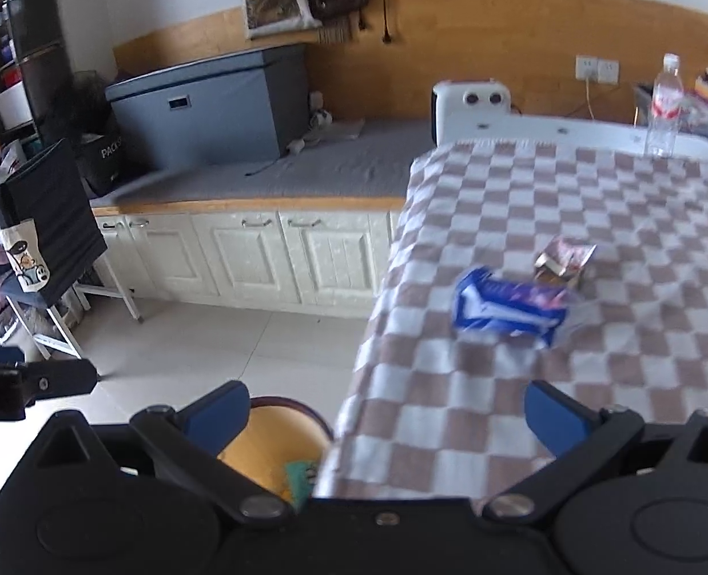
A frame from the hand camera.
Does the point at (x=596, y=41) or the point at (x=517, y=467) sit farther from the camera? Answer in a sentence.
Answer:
The point at (x=596, y=41) is further.
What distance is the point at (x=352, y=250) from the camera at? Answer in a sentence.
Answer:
I'd say 1.30 m.
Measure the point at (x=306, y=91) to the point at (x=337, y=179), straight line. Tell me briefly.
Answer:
Approximately 0.53 m.
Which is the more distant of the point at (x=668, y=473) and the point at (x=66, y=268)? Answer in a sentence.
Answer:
The point at (x=66, y=268) is farther.
